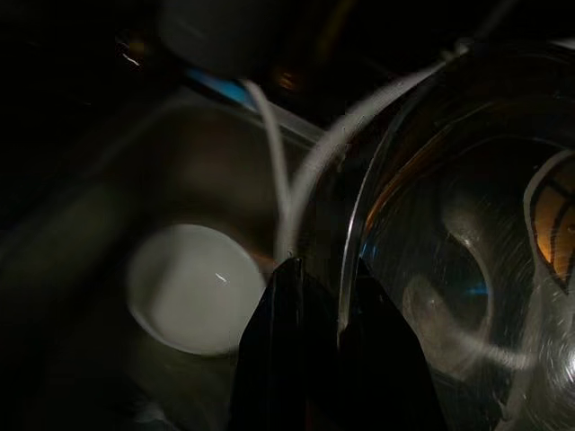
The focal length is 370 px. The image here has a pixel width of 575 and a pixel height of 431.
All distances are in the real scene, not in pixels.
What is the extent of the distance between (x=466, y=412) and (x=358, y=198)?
11.5 centimetres

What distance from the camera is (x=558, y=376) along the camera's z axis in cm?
14.5

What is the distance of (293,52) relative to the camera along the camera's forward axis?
415 millimetres

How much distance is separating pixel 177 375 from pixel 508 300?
1.191 feet

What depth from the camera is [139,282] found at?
1.496 ft

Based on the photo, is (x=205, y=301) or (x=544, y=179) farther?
(x=205, y=301)

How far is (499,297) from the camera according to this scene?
0.150m

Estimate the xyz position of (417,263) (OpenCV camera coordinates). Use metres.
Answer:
(0.050, 0.020, 0.139)

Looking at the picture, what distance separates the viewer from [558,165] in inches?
5.66

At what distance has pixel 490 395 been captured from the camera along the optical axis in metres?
0.145

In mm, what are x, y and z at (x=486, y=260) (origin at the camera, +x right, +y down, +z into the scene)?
(83, 21, 148)

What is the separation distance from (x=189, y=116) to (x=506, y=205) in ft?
1.184

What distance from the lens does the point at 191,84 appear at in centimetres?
41.8

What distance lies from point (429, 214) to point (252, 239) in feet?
1.166

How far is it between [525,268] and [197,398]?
364mm

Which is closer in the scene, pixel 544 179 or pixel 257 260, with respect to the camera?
pixel 544 179

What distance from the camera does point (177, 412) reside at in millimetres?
375

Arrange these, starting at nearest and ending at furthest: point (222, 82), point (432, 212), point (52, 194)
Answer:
point (432, 212), point (52, 194), point (222, 82)

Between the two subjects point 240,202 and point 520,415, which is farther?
point 240,202

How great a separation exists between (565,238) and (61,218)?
337 mm

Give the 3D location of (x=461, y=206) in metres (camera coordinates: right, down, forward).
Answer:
(0.069, -0.002, 0.143)

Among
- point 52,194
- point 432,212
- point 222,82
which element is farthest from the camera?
point 222,82

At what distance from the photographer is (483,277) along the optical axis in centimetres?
14.9
